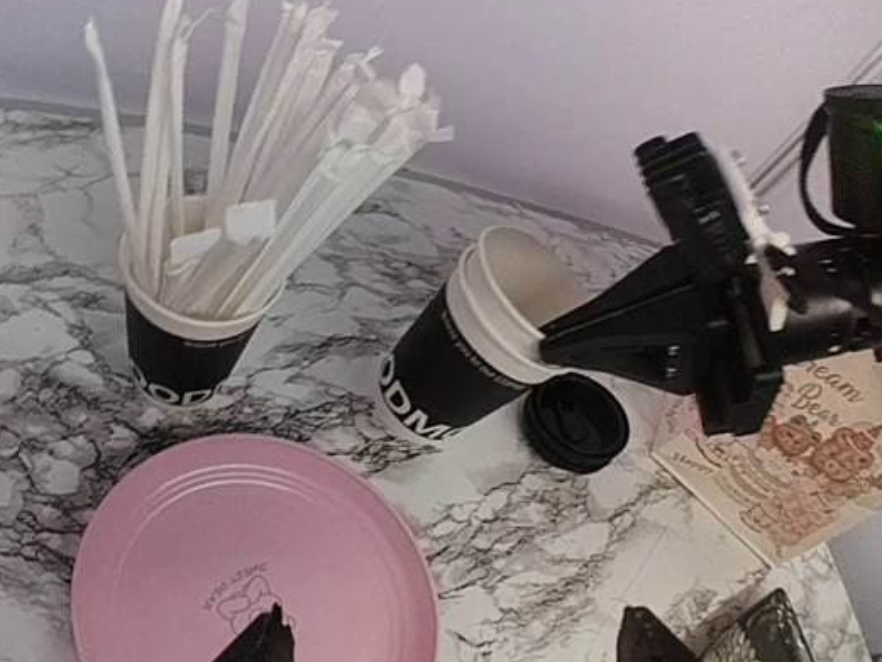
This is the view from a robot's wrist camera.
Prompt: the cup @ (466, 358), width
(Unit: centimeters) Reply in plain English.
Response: In reality, the cup @ (466, 358) is 7.0 cm wide.

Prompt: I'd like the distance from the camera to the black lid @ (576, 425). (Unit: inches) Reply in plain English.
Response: The distance between the lens and the black lid @ (576, 425) is 18.5 in.

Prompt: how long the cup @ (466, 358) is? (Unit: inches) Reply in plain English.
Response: The length of the cup @ (466, 358) is about 5.5 in.

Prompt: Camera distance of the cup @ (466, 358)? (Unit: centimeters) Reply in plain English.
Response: Looking through the camera, the cup @ (466, 358) is about 29.1 cm away.

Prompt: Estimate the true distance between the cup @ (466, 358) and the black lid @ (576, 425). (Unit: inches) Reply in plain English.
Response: Measured point to point, the cup @ (466, 358) and the black lid @ (576, 425) are 8.4 in apart.

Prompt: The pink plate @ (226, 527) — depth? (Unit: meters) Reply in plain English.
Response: Seen from the camera, the pink plate @ (226, 527) lies at a depth of 0.293 m.

